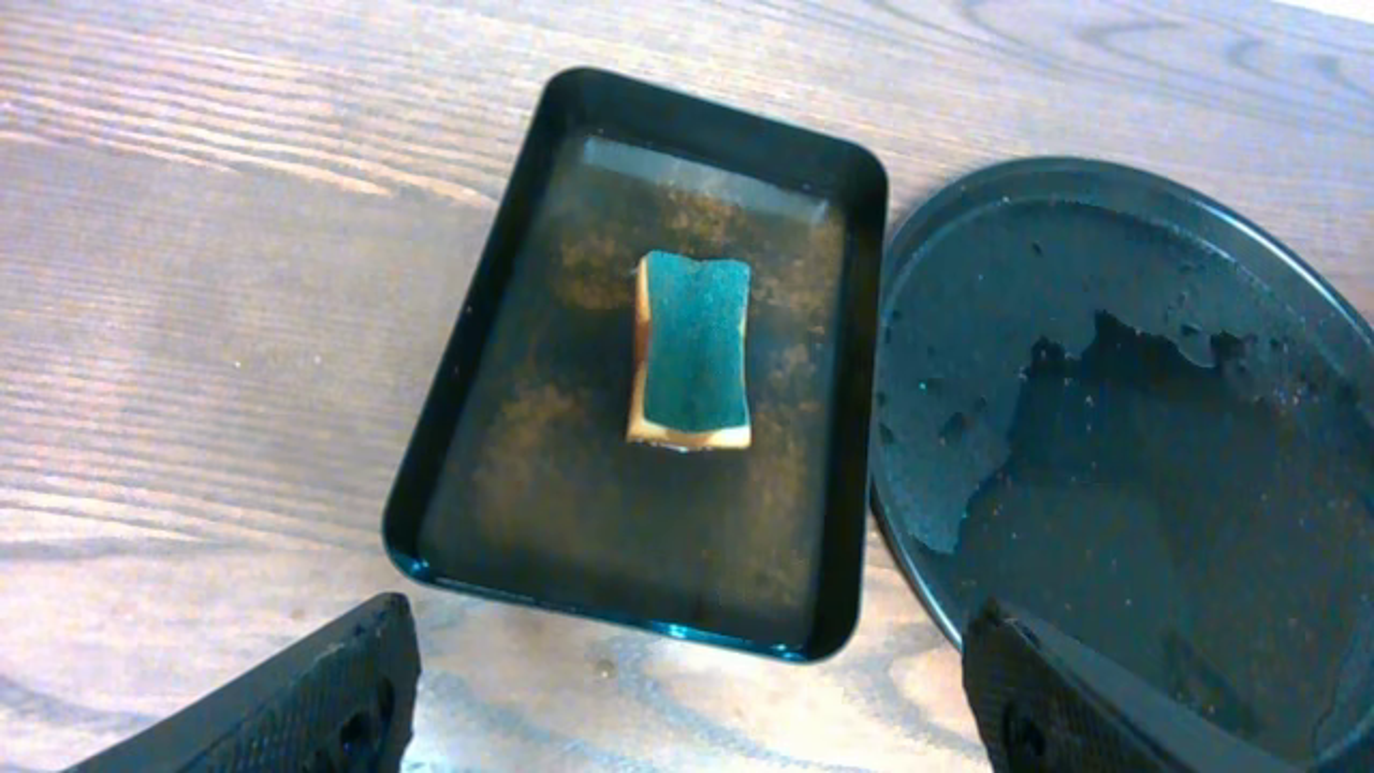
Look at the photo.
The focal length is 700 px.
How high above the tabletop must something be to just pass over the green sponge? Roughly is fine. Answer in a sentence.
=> Its top is 33 mm up.
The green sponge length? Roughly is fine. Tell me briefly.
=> 90 mm, roughly.
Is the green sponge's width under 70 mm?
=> Yes
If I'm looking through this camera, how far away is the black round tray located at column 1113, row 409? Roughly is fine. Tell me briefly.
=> Estimated at 388 mm.
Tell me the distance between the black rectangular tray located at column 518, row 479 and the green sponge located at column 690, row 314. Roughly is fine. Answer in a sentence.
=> That's roughly 107 mm.
